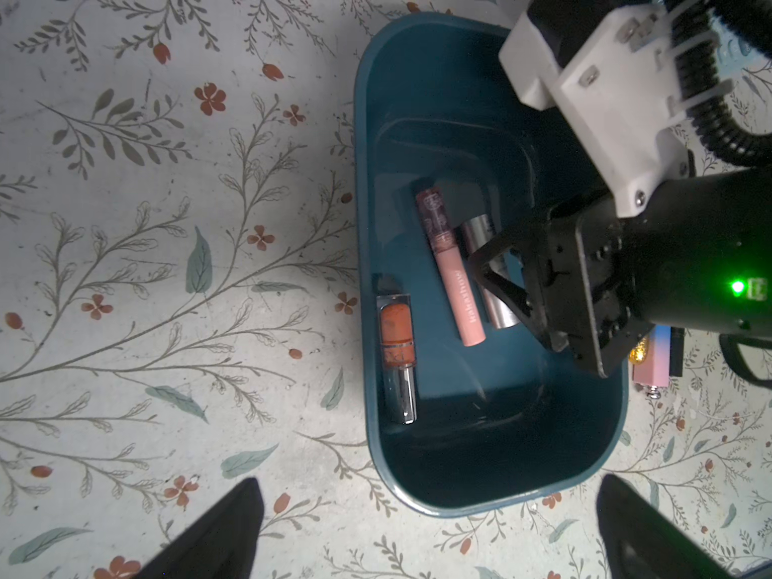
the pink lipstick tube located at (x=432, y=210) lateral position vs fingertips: Right 0.4cm
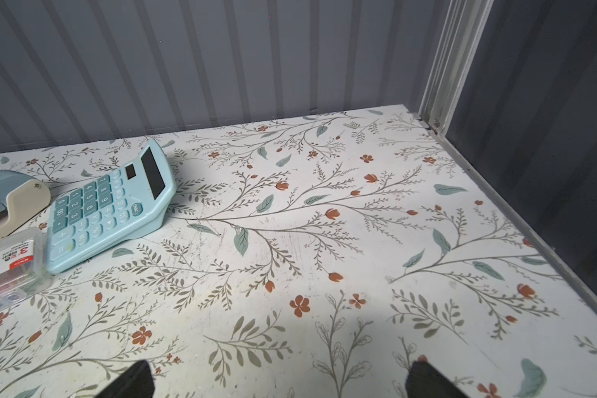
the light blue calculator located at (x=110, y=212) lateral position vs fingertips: Left 18.5cm
